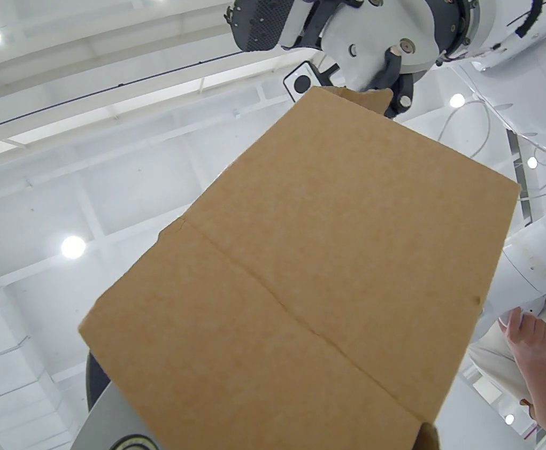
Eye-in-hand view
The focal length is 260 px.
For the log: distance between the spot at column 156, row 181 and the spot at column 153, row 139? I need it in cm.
The distance is about 97.7 cm.
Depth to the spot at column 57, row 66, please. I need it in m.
Estimated at 4.139 m.
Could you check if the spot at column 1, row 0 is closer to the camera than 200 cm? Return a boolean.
False
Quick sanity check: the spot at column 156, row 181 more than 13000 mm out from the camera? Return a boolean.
False
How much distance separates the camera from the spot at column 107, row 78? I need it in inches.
It's 178.1 in away.
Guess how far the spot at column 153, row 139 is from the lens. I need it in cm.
About 541.8 cm.
